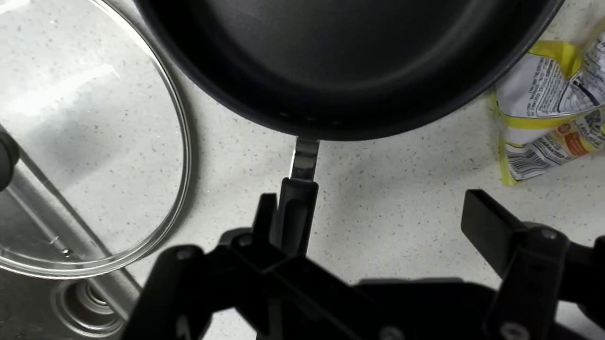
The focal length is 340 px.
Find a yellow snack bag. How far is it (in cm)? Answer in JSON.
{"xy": [549, 92], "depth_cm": 23.2}
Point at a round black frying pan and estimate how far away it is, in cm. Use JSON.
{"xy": [343, 70], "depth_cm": 27.5}
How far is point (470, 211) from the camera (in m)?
0.153
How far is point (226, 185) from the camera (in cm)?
32.0
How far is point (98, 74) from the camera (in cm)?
29.0
